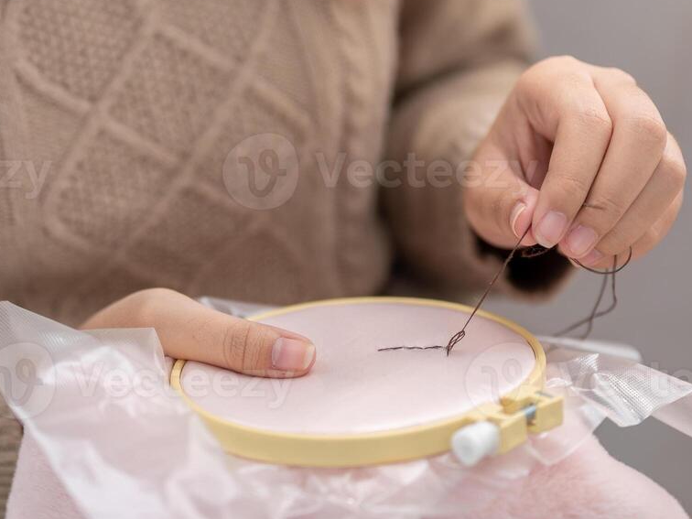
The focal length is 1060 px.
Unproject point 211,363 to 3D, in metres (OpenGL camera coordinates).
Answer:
(-0.06, -0.05, -0.49)

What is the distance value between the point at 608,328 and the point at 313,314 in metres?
0.79

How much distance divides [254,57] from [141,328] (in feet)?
0.86

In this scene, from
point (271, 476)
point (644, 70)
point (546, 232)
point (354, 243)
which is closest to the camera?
point (271, 476)

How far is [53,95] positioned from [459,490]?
345 millimetres

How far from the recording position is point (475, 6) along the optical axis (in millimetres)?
843

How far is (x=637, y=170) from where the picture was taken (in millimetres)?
514

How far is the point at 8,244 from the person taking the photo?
2.10 feet

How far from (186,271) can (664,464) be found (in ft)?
2.82

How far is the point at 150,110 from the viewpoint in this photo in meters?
0.66

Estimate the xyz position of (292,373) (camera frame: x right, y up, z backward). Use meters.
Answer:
(-0.02, -0.05, -0.49)

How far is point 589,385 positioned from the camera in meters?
0.50

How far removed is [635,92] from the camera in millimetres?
538

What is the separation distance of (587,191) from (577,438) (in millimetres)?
119

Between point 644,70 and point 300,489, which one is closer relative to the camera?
point 300,489

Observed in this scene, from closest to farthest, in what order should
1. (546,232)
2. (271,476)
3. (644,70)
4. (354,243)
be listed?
(271,476)
(546,232)
(354,243)
(644,70)

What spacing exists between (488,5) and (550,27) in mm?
280

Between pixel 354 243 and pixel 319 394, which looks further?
pixel 354 243

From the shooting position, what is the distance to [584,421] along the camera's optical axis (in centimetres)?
47

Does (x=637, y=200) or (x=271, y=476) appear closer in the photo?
(x=271, y=476)

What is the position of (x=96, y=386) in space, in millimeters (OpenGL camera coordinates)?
(-110, -57, -464)

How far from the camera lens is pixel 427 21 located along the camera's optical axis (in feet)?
2.75

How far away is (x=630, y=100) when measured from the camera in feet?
1.74
